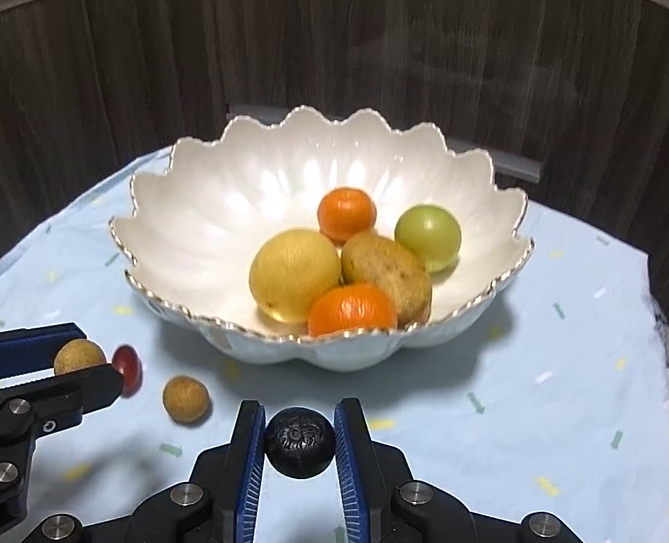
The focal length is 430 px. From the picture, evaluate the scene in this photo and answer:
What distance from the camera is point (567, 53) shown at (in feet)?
1.59

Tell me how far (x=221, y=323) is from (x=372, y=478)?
12.1 cm

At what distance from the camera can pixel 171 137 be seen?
2.881 ft

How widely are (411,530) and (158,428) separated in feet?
0.62

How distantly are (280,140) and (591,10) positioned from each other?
47.5 cm

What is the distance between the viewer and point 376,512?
6.8 centimetres

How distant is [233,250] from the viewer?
1.075 feet

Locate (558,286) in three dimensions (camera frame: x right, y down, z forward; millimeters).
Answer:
(178, 9, 308)

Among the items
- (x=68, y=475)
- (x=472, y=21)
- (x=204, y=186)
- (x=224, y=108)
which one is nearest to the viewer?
(x=68, y=475)

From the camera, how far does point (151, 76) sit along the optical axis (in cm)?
79.1

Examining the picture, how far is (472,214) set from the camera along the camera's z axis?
316 mm

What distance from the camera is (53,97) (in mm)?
745

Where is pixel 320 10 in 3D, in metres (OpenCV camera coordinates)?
(-0.013, -0.418, 0.595)

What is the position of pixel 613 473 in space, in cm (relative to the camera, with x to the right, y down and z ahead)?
(16.0, 10.8, 18.3)

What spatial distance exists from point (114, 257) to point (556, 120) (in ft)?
1.98

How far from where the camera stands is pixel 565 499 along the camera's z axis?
0.18 meters

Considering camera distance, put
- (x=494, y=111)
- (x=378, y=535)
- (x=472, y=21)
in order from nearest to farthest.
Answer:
(x=378, y=535), (x=472, y=21), (x=494, y=111)

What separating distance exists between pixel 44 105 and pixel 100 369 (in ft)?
2.96

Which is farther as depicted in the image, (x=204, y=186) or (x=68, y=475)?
(x=204, y=186)

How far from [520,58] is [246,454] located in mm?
630

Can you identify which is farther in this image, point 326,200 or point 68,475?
point 326,200

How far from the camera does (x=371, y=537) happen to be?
0.209ft

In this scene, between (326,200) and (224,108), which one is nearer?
(326,200)
